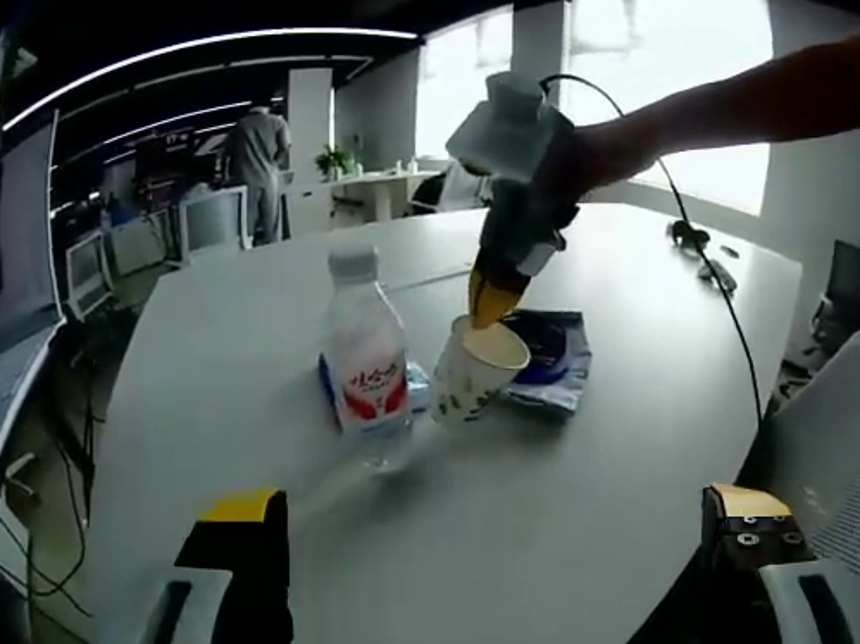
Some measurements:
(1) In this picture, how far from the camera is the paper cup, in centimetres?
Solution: 26.3 centimetres.
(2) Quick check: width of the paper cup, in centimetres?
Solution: 5.5 centimetres.
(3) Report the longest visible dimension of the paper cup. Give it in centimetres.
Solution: 8.7 centimetres.
